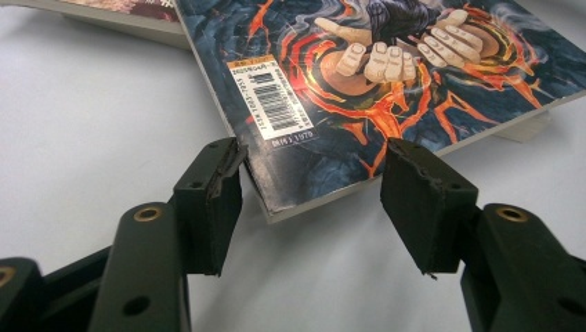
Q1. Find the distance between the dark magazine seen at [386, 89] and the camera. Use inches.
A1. Close to 4.7 inches.

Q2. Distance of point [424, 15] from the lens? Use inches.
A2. It's about 6.1 inches away.

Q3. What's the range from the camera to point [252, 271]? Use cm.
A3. About 10.5 centimetres.

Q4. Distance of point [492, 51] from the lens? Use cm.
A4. Roughly 14.4 centimetres from the viewpoint.

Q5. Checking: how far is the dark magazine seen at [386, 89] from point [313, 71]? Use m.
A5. It's about 0.030 metres.

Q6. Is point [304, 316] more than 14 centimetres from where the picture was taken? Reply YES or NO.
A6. NO

